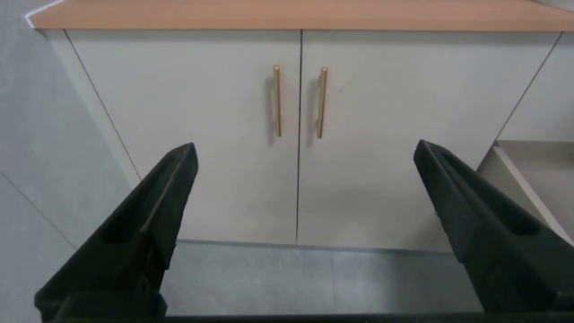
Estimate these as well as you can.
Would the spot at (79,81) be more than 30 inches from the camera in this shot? no
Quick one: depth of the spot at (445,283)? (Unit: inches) approx. 37.7 inches
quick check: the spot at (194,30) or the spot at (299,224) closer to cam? the spot at (194,30)
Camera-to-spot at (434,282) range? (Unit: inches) approx. 37.8 inches
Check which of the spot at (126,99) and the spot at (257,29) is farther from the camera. the spot at (126,99)
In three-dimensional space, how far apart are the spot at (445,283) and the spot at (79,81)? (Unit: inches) approx. 45.4 inches
